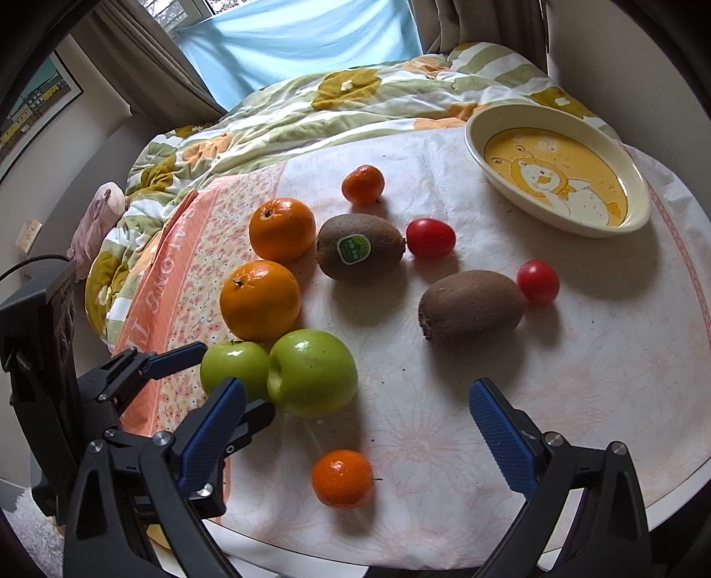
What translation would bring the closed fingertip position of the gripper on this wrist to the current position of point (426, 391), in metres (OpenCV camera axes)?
(0.042, 0.017, 0.026)

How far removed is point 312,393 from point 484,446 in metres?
0.10

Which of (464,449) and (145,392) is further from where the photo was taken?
(145,392)

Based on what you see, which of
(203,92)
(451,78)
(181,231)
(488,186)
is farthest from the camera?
(203,92)

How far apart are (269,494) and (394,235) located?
0.661 feet

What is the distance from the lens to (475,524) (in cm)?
10.9

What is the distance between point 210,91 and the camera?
100.7cm

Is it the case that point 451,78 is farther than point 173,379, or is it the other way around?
point 451,78

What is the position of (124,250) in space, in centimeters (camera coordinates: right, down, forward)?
(-80.5, -18.6, 67.9)

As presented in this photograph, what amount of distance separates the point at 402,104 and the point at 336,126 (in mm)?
194

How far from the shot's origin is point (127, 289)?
22.89 inches

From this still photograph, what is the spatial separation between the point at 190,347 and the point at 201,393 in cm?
4.7

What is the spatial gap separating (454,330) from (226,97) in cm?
172.0

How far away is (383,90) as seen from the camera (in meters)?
0.61

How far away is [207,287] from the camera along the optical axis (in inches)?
9.91

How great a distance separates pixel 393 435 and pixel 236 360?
0.10 meters

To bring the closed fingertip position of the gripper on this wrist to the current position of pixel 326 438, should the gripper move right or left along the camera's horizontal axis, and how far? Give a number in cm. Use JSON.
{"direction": "left", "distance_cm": 2.0}

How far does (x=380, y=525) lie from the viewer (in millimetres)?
125

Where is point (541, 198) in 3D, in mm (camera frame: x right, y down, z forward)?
(159, -91, 181)

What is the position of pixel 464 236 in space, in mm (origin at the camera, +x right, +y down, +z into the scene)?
(83, -52, 194)

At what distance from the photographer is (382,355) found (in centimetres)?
17.4

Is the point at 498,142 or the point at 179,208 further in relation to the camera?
the point at 179,208

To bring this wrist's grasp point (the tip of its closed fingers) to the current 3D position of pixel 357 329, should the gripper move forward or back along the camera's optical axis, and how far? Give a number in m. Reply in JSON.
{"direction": "forward", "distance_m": 0.057}

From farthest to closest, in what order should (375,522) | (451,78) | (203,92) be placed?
(203,92), (451,78), (375,522)

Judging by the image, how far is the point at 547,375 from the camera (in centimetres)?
13.6

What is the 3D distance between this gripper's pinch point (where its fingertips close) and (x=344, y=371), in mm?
14

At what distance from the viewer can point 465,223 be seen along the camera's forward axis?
198mm
